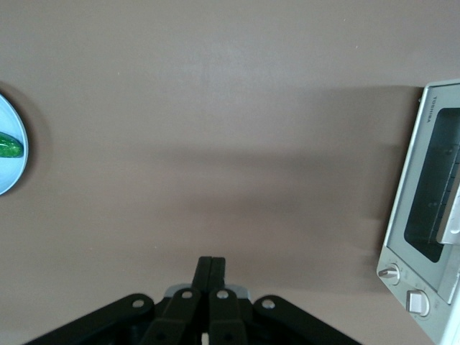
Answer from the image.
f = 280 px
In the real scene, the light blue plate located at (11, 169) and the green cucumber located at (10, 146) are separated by 52 millimeters, point to point.
